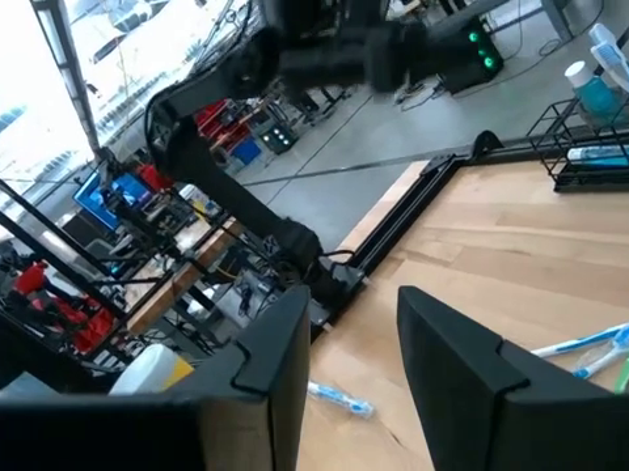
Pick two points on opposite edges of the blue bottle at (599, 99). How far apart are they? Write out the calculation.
True size ≈ 8.3 cm
Edge pixels: (578, 62), (611, 121)
Size in the image = sqrt((611 - 578)^2 + (121 - 62)^2) = 68 px
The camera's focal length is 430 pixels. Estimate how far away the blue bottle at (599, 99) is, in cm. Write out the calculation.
Depth = focal length * true size / size in the image = 430 * 8.3 / 68 = 52.5 cm
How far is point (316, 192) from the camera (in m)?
4.43
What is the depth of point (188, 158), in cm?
66.4
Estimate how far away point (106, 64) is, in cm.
472.5
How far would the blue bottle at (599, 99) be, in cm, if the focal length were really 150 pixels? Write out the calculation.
Depth = focal length * true size / size in the image = 150 * 8.3 / 68 = 18.3 cm
